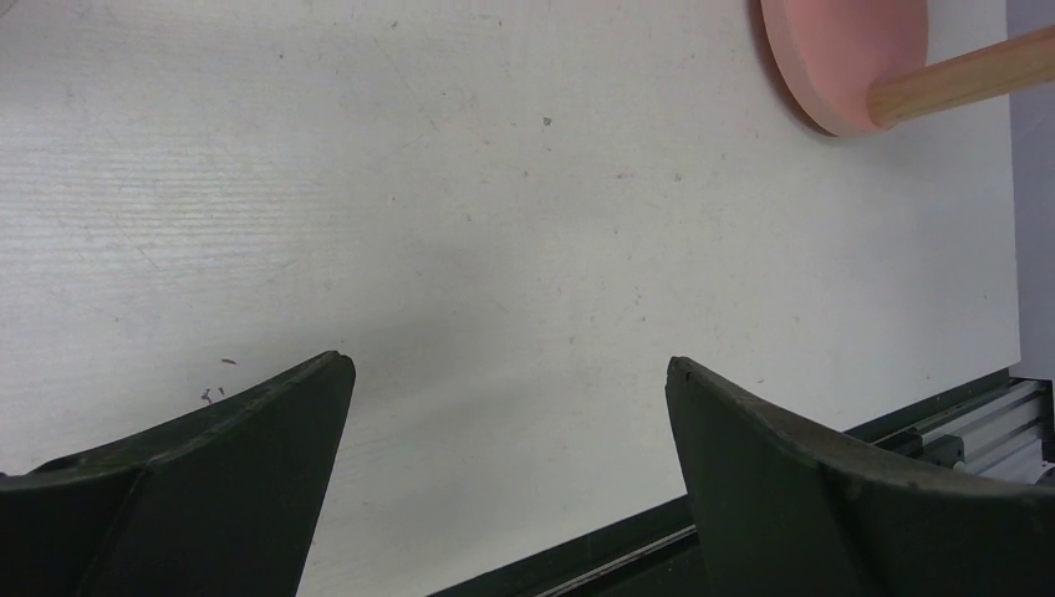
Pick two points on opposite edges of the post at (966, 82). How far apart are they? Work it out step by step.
Physical size ≈ 2.9 cm
Opposite edges: (958, 56), (972, 102)
Apparent size = √((972 - 958)² + (102 - 56)²) = 48 px
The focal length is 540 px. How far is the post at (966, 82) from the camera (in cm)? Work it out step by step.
Depth = focal length · physical size / apparent size = 540 · 2.9 / 48 = 32.6 cm
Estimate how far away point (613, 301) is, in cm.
30.0
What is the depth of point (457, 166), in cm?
25.4
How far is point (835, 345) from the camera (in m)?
0.402
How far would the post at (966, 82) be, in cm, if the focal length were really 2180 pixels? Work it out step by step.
Depth = focal length · physical size / apparent size = 2180 · 2.9 / 48 = 131.7 cm
